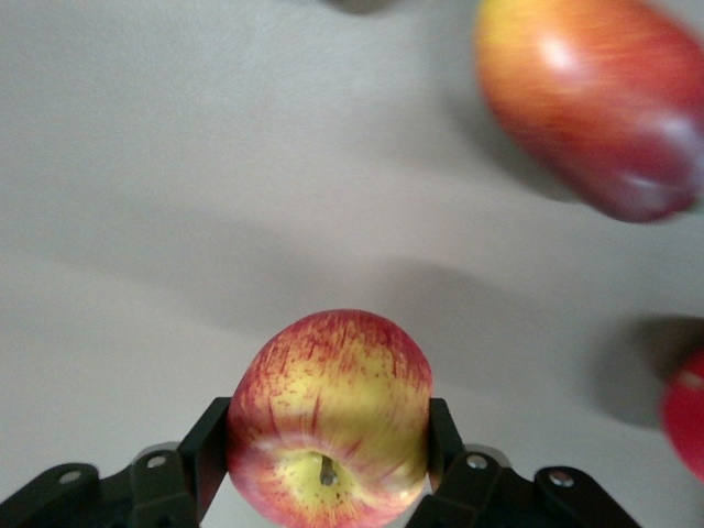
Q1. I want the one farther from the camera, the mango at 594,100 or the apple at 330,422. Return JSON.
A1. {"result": "mango"}

